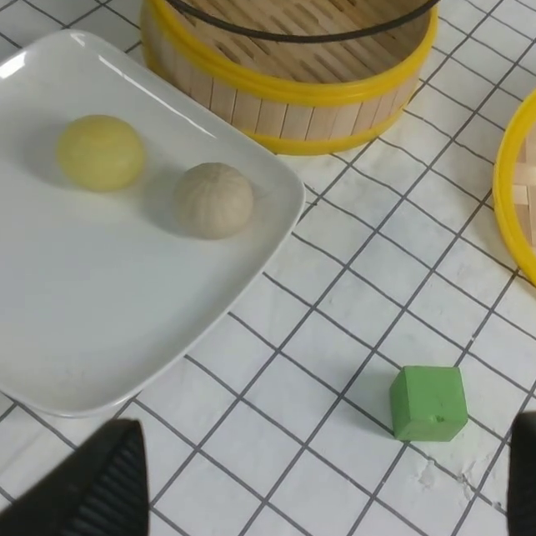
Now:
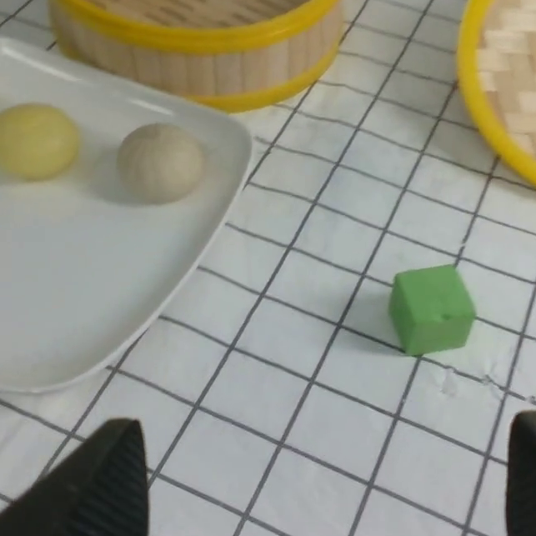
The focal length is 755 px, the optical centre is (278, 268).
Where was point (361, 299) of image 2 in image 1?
[366, 374]
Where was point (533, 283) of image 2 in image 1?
[527, 392]
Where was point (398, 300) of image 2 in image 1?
[400, 388]
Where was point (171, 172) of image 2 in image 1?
[222, 215]
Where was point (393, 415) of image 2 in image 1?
[371, 494]
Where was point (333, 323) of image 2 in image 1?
[336, 393]
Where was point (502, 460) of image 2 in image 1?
out of view
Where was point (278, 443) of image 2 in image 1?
[263, 500]
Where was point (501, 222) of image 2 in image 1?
[513, 324]
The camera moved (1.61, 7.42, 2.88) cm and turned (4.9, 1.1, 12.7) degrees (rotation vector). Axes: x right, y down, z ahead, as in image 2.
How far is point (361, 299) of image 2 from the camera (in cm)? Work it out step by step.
Match in image 1: (366, 374)
Lens distortion: small
With the camera's turn undone = (366, 374) rotated by (-4.9, -1.1, -12.7) degrees = (381, 419)
Disparity in y = 419 - 299 = 120 px
Pixels from centre = 419 - 268 = 151 px
Depth = (focal length × move down - pixels from centre × move ahead) / disparity = (755 × 7.42 - 151 × 2.88) / 120 = (5602.1 - 434.88) / 120 = 5167.22 / 120 = 43.1 cm
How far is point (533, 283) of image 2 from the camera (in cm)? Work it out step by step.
Match in image 1: (527, 392)
Lens distortion: small
With the camera's turn undone = (527, 392) rotated by (-4.9, -1.1, -12.7) degrees = (543, 401)
Disparity in y = 401 - 283 = 118 px
Pixels from centre = 401 - 268 = 133 px
Depth = (focal length × move down - pixels from centre × move ahead) / disparity = (755 × 7.42 - 133 × 2.88) / 118 = (5602.1 - 383.04) / 118 = 5219.06 / 118 = 44.2 cm
